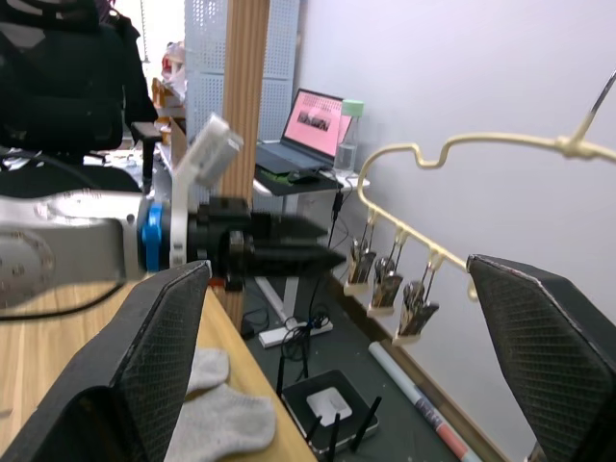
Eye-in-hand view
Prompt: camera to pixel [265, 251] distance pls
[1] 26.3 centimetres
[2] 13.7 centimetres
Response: [1] 26.3 centimetres

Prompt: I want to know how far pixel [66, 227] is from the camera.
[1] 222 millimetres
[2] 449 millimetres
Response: [1] 222 millimetres

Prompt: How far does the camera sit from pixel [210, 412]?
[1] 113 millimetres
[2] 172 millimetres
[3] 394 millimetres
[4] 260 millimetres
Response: [3] 394 millimetres

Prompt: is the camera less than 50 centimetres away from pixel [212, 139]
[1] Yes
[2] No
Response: [1] Yes

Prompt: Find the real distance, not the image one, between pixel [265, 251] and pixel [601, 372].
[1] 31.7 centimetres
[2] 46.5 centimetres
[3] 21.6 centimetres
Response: [3] 21.6 centimetres

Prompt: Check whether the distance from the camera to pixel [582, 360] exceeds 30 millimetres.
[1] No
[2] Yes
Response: [2] Yes

